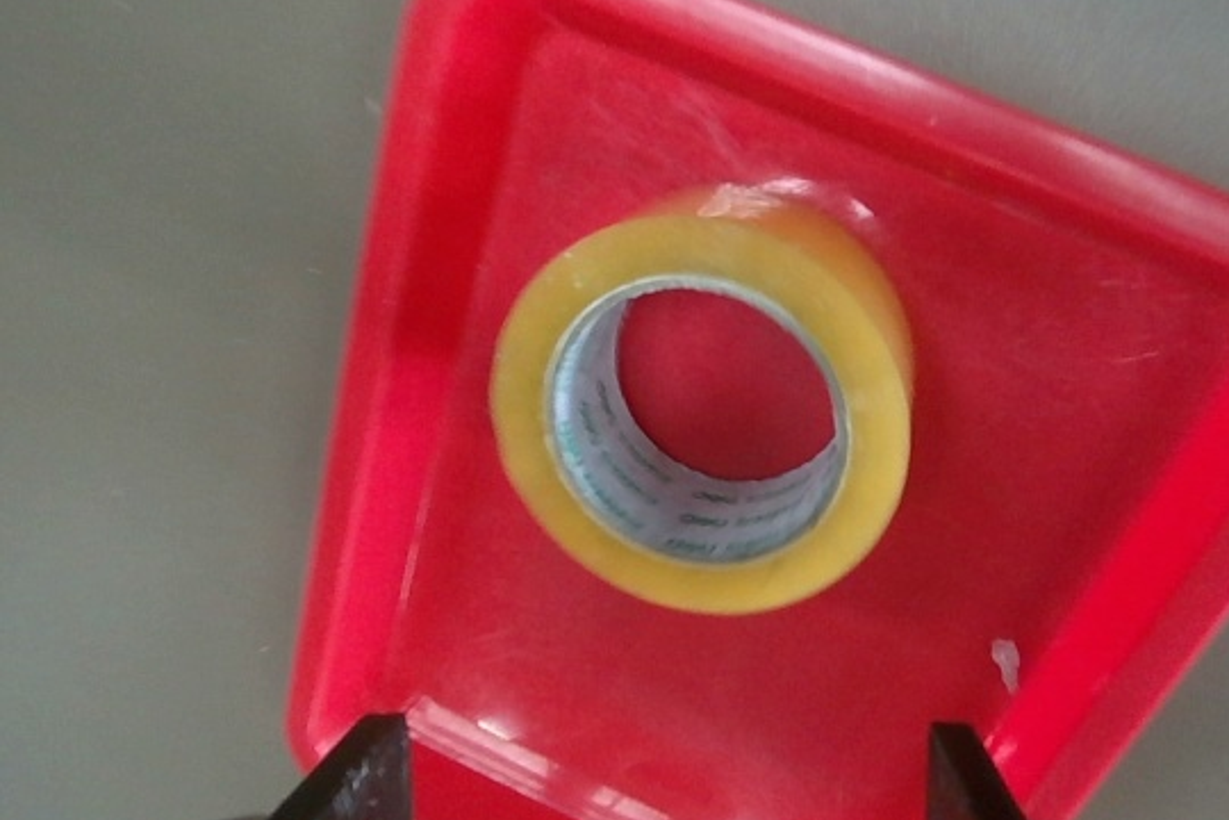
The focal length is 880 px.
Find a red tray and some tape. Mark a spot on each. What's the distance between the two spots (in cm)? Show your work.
Red tray: at (1155, 361), depth: about 24.3 cm
Tape: at (690, 540), depth: about 25.7 cm
Difference in the image plane: about 13.9 cm
Depth difference = 25.7 - 24.3 = 1.4 cm
Distance = sqrt(difference in the image plane^2 + depth difference^2) = sqrt(13.9^2 + 1.4^2) = 14.0 cm
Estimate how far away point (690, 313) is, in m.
0.27
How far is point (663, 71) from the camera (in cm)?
24.6
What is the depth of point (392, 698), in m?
0.36
